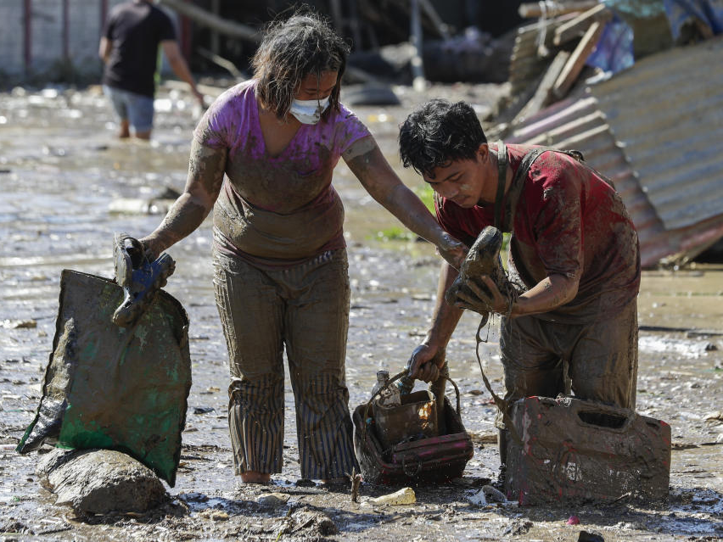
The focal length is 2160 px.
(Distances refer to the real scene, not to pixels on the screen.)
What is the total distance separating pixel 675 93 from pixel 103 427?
9.38m

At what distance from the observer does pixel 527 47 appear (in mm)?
19650

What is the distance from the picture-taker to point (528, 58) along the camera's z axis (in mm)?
19775

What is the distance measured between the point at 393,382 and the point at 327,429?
34 centimetres

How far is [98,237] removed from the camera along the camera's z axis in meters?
18.0

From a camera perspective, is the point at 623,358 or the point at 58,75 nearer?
the point at 623,358

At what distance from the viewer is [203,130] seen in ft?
25.8

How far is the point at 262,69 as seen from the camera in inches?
302

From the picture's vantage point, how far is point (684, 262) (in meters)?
16.7

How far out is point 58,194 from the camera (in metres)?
22.0

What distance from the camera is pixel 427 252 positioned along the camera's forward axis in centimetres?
1787

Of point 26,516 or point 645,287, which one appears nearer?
point 26,516

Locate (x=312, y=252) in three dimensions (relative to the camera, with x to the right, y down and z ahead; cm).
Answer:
(-18, -7, 816)

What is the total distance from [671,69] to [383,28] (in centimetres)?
3280

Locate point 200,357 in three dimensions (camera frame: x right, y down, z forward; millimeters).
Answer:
(-884, 476, 11879)

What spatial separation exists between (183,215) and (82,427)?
0.87 m

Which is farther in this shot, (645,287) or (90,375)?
(645,287)

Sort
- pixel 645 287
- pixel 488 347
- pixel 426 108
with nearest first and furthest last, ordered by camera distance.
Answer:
pixel 426 108 → pixel 488 347 → pixel 645 287

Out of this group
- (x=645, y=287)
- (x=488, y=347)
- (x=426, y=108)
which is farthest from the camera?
(x=645, y=287)

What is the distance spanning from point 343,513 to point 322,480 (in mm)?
703

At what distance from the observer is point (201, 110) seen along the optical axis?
2921 cm

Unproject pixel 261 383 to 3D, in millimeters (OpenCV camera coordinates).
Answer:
(-388, 439, 8408)

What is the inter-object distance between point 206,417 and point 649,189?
23.0ft
